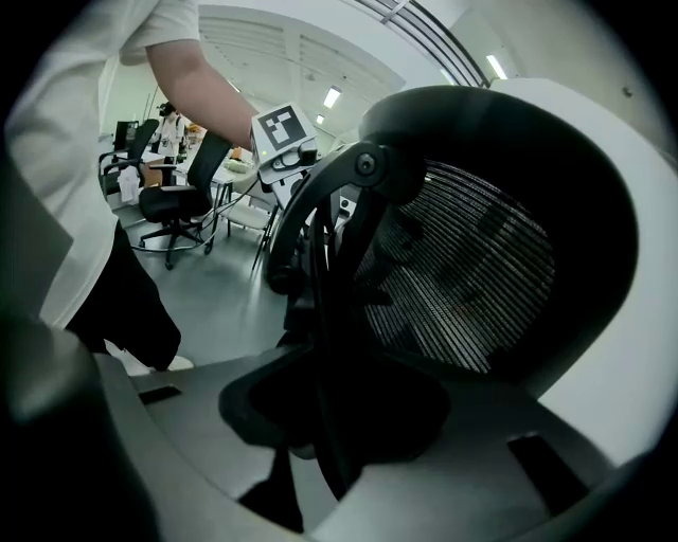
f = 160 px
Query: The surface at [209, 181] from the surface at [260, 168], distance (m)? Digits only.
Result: 1.195
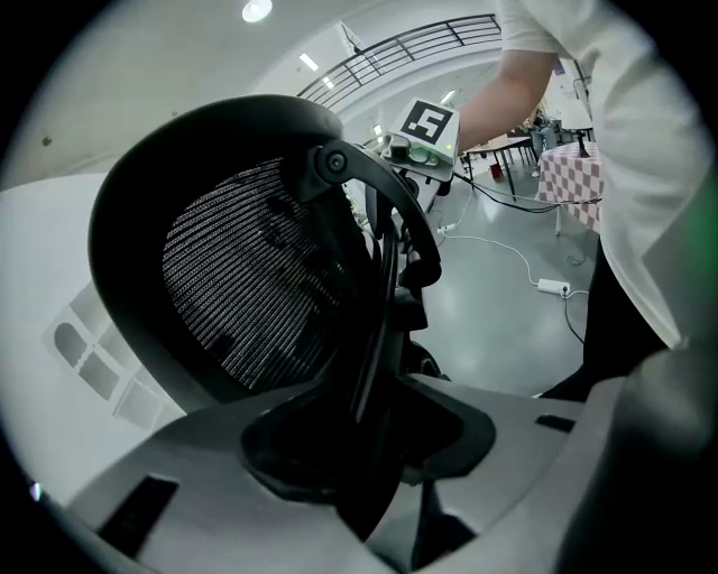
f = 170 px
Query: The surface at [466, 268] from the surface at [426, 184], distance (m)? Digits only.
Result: 1.430
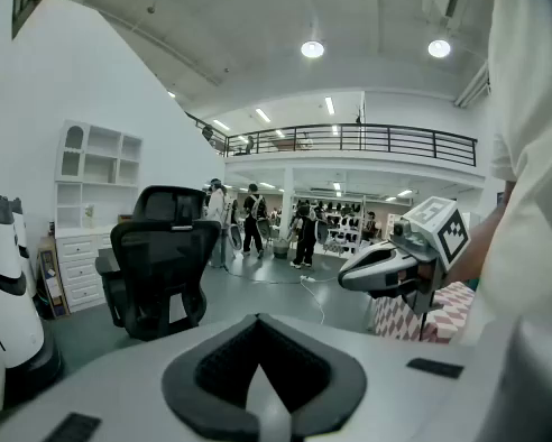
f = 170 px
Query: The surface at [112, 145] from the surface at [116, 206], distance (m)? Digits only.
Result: 0.762
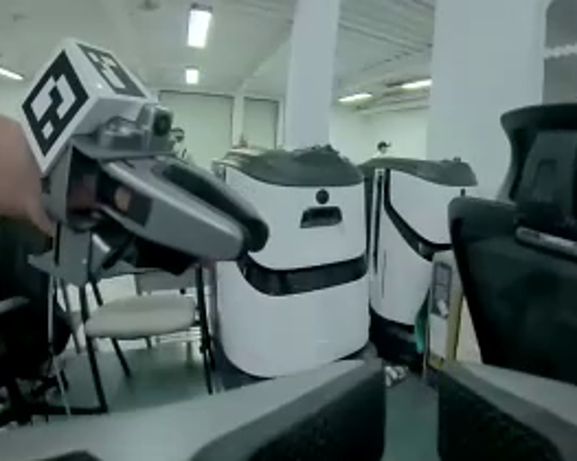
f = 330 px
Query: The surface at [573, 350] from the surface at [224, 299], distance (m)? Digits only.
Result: 1.151
